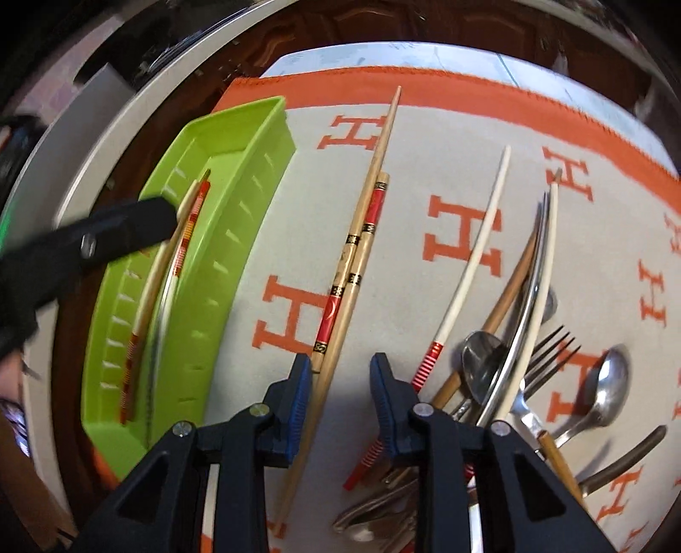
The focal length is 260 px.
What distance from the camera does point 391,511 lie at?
99mm

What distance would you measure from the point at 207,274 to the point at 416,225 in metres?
0.12

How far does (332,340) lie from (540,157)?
20.1 cm

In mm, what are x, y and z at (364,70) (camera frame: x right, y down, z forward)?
(25, -241, 203)

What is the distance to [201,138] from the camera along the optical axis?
7.52 inches

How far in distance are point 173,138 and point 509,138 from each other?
0.43m

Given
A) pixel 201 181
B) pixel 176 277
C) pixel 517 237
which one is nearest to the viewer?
pixel 517 237

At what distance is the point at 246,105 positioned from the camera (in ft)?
0.51

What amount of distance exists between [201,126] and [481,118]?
0.801 feet

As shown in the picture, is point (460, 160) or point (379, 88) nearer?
point (460, 160)

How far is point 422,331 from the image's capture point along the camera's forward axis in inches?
4.98

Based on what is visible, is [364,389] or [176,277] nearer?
[364,389]

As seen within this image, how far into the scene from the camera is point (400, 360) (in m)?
0.12

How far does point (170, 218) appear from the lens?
78mm

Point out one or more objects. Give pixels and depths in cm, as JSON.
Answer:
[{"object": "long wooden chopstick", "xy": [375, 162], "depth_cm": 16.1}, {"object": "white chopstick", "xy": [473, 260], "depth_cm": 12.7}, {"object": "tray", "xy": [238, 192], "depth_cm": 13.7}]

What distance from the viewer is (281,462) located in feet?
0.22

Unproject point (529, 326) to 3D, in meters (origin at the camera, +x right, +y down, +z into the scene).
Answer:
(0.090, 0.016, 0.100)

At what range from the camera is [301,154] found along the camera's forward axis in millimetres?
181
